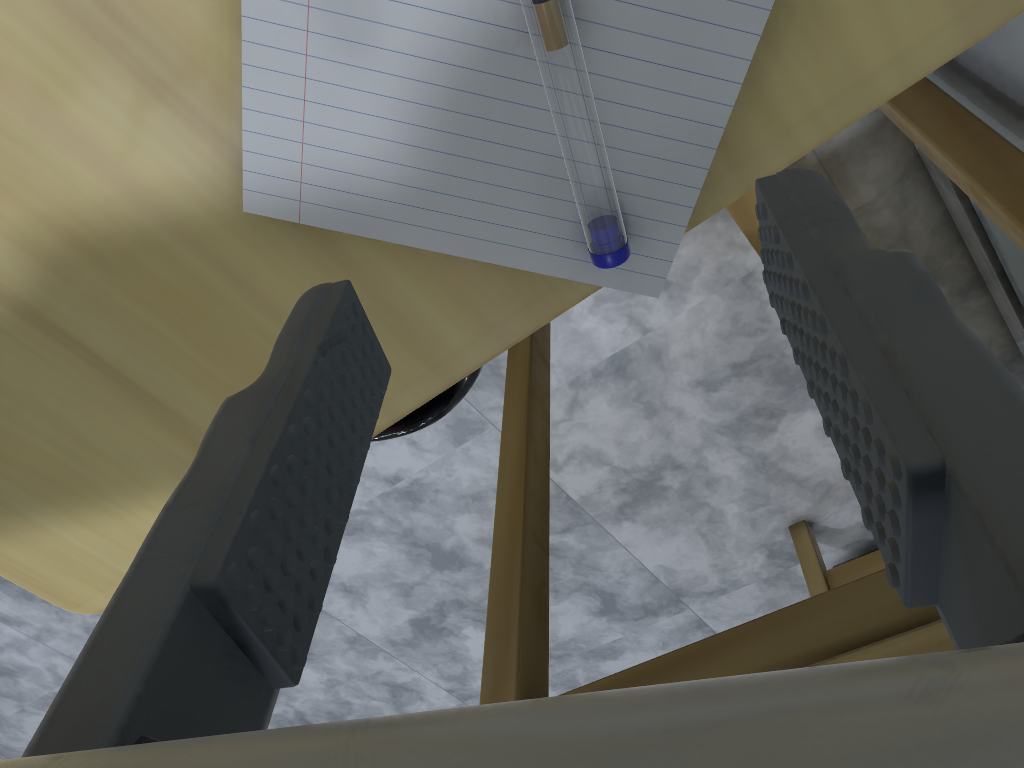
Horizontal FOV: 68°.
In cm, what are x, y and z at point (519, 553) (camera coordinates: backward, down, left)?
(-53.7, 11.9, -0.5)

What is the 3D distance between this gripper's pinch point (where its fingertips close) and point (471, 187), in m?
0.046

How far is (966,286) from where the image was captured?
1.039 metres

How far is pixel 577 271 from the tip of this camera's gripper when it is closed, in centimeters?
4.8

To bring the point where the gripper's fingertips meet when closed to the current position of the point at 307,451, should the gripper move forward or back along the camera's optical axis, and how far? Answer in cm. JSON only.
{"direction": "back", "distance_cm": 3.3}

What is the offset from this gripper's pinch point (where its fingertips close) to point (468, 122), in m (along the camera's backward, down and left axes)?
(-0.025, -0.036, 0.018)

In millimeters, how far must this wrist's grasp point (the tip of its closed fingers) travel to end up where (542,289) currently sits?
60

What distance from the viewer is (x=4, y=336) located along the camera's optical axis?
0.726 feet

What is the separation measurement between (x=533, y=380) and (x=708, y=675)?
0.359 meters

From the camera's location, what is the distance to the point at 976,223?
0.877 metres

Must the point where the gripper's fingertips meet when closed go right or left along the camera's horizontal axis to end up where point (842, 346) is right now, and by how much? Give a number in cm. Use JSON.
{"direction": "right", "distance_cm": 2.9}

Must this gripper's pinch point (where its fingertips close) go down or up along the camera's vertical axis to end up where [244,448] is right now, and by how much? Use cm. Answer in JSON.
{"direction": "down", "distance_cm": 3.1}

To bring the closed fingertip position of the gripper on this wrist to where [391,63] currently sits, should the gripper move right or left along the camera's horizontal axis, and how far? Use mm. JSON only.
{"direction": "left", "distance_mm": 34}

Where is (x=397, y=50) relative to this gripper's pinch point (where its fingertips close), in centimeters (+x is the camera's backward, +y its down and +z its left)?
(-1.6, -4.8, 3.2)

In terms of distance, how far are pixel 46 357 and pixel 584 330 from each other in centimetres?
92.0

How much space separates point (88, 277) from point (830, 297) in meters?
0.192

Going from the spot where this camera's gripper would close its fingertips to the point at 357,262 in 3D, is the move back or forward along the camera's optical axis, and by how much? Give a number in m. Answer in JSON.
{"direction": "forward", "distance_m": 0.057}

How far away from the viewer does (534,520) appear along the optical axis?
22.44 inches

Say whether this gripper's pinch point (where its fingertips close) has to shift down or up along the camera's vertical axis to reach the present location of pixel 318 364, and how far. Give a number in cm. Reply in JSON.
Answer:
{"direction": "down", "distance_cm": 1.9}

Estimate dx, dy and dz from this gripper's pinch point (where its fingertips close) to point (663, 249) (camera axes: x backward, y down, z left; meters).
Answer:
(-0.042, -0.011, -0.029)
